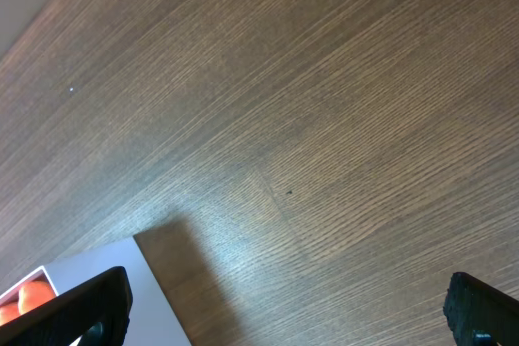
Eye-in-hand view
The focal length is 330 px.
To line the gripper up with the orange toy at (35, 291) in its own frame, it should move 21.5 centimetres left and 13.5 centimetres down.
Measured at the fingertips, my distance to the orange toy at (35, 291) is 28.3 centimetres.
